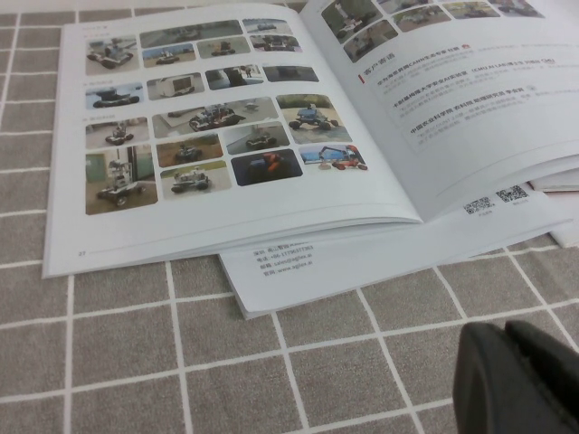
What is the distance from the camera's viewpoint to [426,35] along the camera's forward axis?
0.42 metres

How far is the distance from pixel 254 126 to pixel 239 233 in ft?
0.34

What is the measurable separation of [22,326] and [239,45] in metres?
0.29

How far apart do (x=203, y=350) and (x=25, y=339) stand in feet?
0.28

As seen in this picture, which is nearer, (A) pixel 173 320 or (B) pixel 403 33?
(A) pixel 173 320

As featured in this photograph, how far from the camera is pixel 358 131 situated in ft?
1.29

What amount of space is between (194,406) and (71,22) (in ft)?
1.27

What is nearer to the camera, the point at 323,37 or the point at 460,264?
the point at 460,264

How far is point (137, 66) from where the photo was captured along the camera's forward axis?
44.0 centimetres

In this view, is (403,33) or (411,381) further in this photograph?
(403,33)

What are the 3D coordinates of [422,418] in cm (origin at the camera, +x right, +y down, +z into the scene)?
(6.2, 8.9, 25.2)

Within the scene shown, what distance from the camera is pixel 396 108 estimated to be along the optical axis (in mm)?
394

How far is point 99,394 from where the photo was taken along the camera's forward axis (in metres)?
0.25

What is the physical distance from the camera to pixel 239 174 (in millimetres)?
350

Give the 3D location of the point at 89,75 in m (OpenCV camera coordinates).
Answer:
(-0.155, -0.117, 0.432)

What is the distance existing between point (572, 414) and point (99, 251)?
0.880 ft

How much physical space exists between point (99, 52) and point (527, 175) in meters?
0.34

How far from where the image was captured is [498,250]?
0.33 m

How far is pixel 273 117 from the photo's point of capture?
0.39 metres

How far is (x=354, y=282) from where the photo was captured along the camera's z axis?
30.4 cm

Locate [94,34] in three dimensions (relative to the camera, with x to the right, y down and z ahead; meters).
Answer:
(-0.164, -0.163, 0.472)
